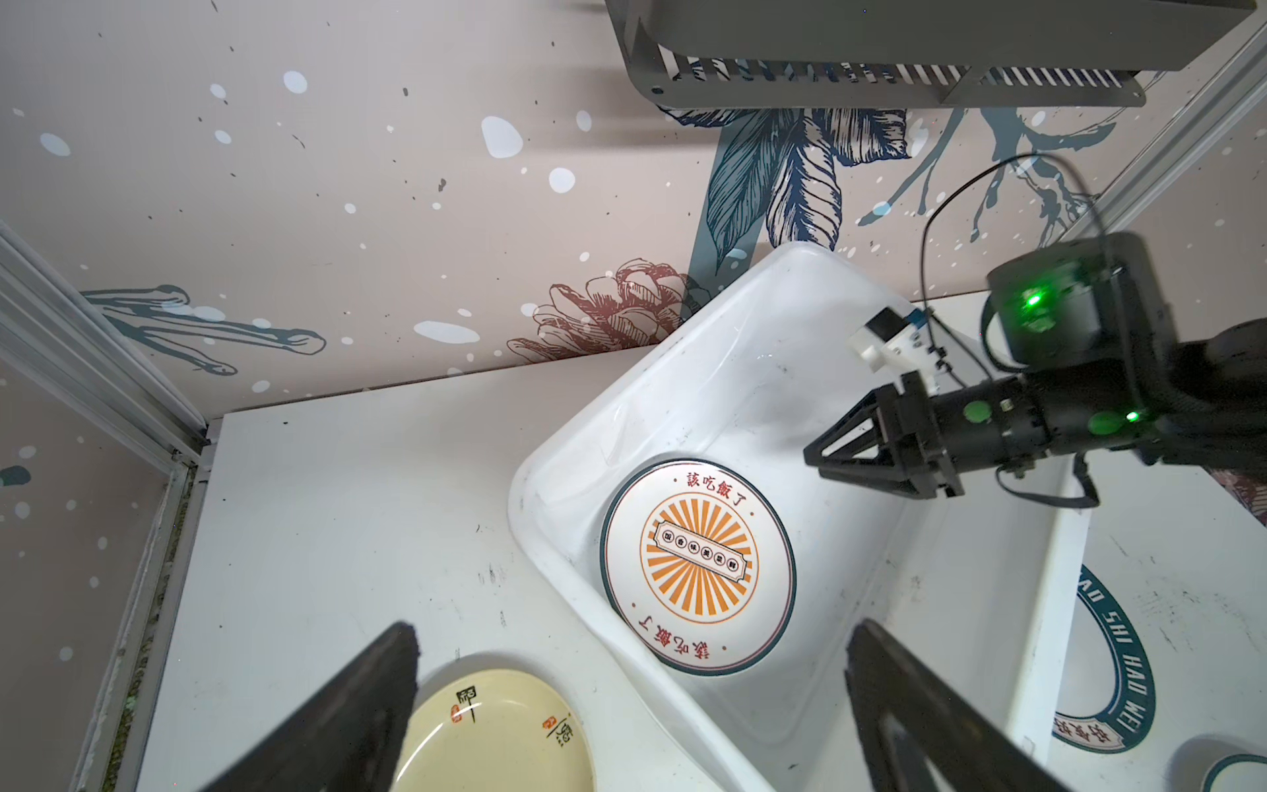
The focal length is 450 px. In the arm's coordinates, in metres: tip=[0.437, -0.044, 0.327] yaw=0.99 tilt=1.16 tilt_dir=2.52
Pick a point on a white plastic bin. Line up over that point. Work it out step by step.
White plastic bin: pixel (754, 732)
Going straight down, the gripper lands at: (581, 743)
Gap right in the picture ~ 0.133 m
Gap up in the picture ~ 0.006 m
Picture right, in the arm's axes = (cos(yaw), sin(yaw)) = (cos(0.99), sin(0.99)) = (0.549, 0.836)
Picture up, in the arm's axes = (-sin(yaw), cos(yaw)) = (-0.836, 0.549)
Move = gap right * picture right + gap up * picture up = 0.133 * (0.549, 0.836) + 0.006 * (-0.836, 0.549) = (0.068, 0.114) m
New position = tip + move = (0.437, -0.044) + (0.068, 0.114) = (0.505, 0.070) m
Distance to move = sqrt(0.068**2 + 0.114**2) = 0.133 m
Lined up before moving (within 0.02 m)? 0.133 >= 0.02, so no
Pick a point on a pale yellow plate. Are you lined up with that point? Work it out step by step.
Pale yellow plate: pixel (495, 732)
Going straight down, the gripper lands at: (581, 743)
Gap right in the picture ~ -0.064 m
Gap up in the picture ~ 0.006 m
Picture right, in the arm's axes = (cos(yaw), sin(yaw)) = (cos(0.99), sin(0.99)) = (0.549, 0.836)
Picture up, in the arm's axes = (-sin(yaw), cos(yaw)) = (-0.836, 0.549)
Move = gap right * picture right + gap up * picture up = -0.064 * (0.549, 0.836) + 0.006 * (-0.836, 0.549) = (-0.040, -0.050) m
New position = tip + move = (0.437, -0.044) + (-0.040, -0.050) = (0.397, -0.094) m
Distance to move = sqrt((-0.040)**2 + (-0.050)**2) = 0.064 m
Lined up (within 0.02 m)? 0.064 >= 0.02, so no
